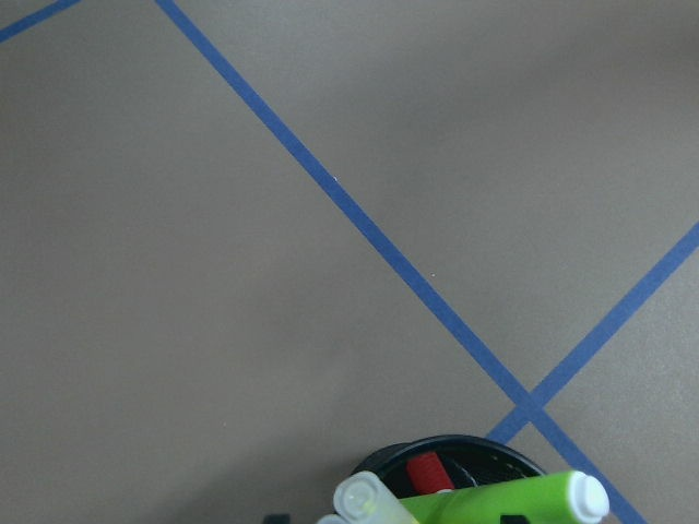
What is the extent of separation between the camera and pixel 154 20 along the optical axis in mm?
349

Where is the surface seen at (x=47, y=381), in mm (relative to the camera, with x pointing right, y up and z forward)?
(-161, -65, 268)

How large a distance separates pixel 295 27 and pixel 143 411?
266mm

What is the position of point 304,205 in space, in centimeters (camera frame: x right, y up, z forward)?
(-2.8, 3.3, 30.7)

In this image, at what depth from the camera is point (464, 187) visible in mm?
315

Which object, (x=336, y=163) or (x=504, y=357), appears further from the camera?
(x=336, y=163)

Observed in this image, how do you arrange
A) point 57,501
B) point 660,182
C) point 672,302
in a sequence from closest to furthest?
1. point 57,501
2. point 672,302
3. point 660,182

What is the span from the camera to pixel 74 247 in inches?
11.55

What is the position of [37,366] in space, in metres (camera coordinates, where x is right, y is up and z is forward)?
(-0.168, -0.057, 0.270)

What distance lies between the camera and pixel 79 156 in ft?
1.025

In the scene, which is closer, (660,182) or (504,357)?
(504,357)

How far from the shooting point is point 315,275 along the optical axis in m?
0.293

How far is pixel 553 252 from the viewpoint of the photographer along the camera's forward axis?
0.302 meters

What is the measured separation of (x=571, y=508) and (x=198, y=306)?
208 mm

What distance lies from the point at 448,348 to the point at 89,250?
0.214m

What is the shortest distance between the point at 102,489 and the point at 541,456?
0.225 meters

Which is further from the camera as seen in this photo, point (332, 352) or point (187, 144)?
point (187, 144)

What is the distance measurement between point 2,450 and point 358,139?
262 millimetres

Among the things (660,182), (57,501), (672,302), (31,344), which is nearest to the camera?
(57,501)

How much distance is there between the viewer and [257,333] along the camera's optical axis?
0.281 m

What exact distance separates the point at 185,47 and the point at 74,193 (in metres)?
0.124

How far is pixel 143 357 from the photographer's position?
274mm

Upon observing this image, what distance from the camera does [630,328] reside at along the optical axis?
28.9 centimetres
